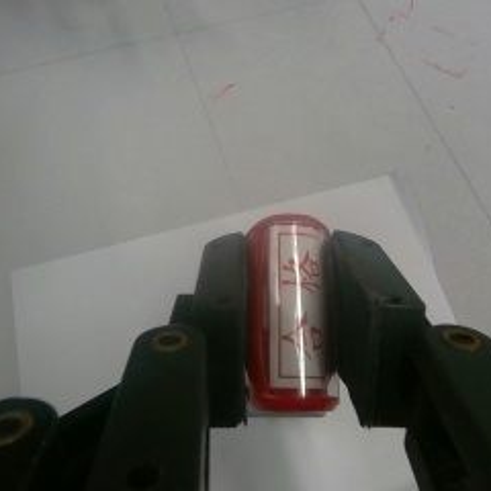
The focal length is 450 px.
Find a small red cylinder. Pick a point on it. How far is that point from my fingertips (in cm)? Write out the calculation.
Where the fingertips would meet: pixel (284, 270), depth ≈ 11.2 cm
Small red cylinder: pixel (293, 387), depth ≈ 8.3 cm
Forward = object depth - fingertip depth = 8.3 - 11.2 = -2.9 cm
Right of the fingertips ≈ 0.0 cm
Down from the fingertips ≈ 2.0 cm
Total distance = √(forward² + right² + down²) = √((-2.9)² + 0.0² + 2.0²) = 3.5 cm
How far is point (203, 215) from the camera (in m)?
0.172
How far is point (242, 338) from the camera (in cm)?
7.7
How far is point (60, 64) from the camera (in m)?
0.199
